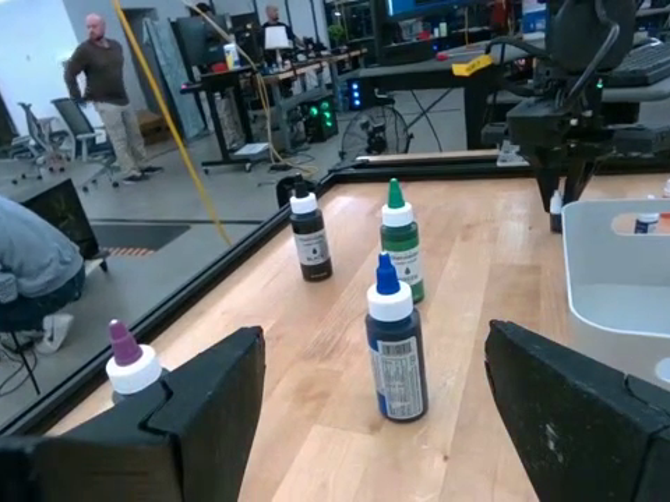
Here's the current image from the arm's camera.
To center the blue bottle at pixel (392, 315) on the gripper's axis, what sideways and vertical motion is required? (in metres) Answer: 0.027 metres to the right, 0.072 metres down
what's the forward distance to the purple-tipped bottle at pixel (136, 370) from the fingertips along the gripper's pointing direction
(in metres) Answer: 0.118 metres
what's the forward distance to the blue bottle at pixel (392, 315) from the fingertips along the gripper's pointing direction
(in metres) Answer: 0.148 metres
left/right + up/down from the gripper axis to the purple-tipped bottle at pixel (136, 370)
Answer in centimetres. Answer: 11.9 centimetres to the left, 9.1 centimetres down
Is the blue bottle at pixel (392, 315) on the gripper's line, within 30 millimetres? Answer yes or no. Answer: No
